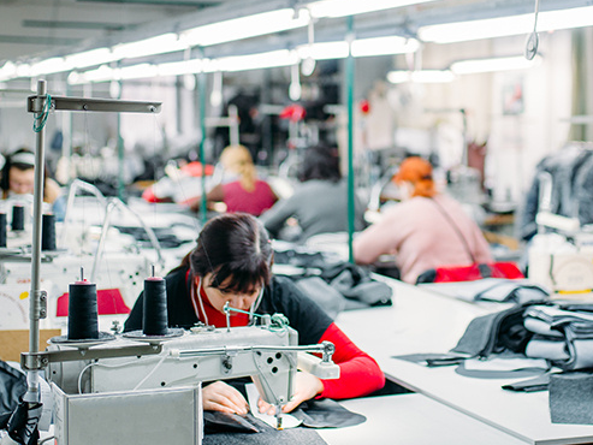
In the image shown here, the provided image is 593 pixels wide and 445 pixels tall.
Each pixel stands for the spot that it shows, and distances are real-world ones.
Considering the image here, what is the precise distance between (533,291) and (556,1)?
3.17ft

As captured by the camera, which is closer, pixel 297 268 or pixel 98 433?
pixel 98 433

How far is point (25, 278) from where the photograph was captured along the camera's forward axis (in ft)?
10.2

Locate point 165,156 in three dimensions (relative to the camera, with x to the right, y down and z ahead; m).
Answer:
(-1.14, -0.57, 8.81)

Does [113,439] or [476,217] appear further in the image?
[476,217]

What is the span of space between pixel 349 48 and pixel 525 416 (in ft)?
7.63

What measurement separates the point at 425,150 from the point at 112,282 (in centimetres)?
636

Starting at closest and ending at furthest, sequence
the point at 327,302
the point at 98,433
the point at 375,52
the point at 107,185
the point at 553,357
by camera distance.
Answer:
the point at 98,433 < the point at 553,357 < the point at 327,302 < the point at 375,52 < the point at 107,185

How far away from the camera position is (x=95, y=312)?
77.4 inches

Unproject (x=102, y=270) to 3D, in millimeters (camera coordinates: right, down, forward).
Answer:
(-572, 140, 3016)

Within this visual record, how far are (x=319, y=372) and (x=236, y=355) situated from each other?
171 millimetres

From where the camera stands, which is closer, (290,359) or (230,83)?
(290,359)

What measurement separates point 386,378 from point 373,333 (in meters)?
0.56

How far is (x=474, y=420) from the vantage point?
88.4 inches

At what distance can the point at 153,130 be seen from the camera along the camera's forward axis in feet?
38.0

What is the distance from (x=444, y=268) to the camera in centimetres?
422

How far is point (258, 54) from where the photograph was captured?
16.7 feet

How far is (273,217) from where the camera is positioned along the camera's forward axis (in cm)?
579

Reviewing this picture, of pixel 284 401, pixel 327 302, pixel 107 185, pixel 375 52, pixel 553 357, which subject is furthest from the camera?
pixel 107 185

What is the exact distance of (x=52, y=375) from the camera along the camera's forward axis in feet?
6.19

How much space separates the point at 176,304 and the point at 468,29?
1.59m

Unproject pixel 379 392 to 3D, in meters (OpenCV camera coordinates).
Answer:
(0.22, 0.45, 2.62)

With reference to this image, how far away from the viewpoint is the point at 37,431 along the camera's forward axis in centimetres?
189
